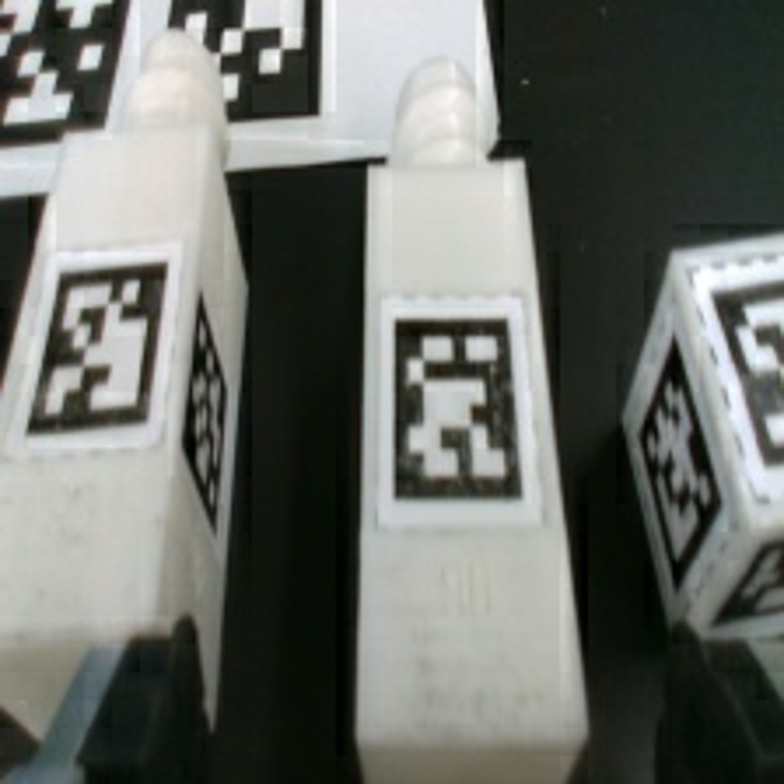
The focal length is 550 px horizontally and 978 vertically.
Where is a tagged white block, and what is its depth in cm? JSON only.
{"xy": [470, 666], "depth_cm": 7.4}
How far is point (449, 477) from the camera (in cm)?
8.4
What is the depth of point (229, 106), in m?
0.159
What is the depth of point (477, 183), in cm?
10.5
